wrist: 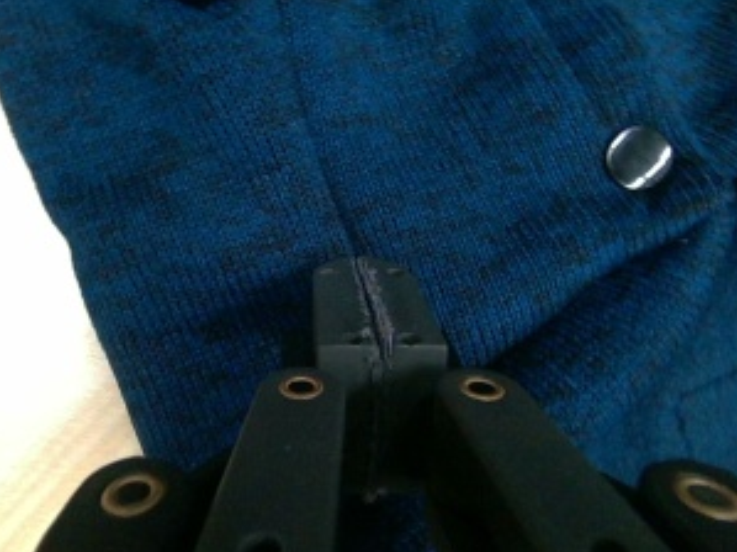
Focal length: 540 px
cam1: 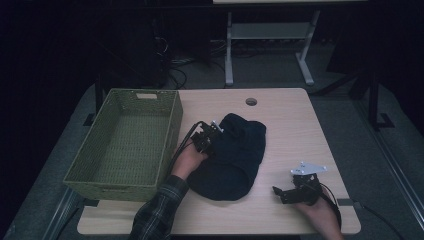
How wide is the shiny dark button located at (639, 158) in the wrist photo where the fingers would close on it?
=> 15 millimeters.
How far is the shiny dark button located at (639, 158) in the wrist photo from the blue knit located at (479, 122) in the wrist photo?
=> 40 millimeters.
